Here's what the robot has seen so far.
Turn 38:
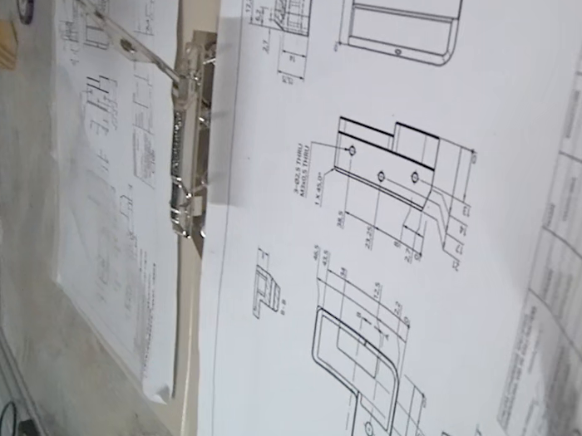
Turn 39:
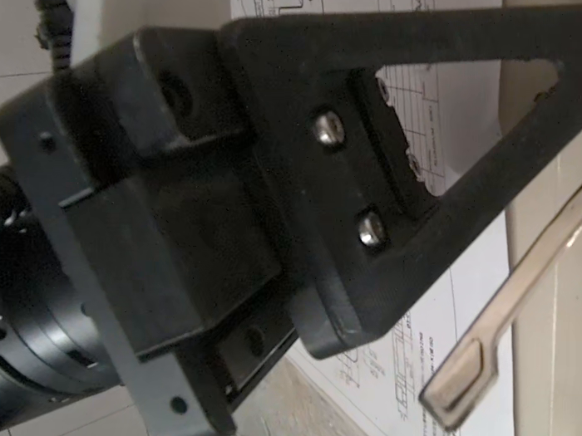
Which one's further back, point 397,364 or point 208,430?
point 397,364
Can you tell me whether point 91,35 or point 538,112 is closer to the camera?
point 538,112
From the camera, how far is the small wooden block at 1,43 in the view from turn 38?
60.7 cm
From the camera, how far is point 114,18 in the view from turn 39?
13.8 cm
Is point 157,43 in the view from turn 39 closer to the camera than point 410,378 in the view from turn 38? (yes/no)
yes
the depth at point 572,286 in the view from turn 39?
14.7 cm
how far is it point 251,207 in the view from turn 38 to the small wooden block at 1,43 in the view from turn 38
45.8 cm
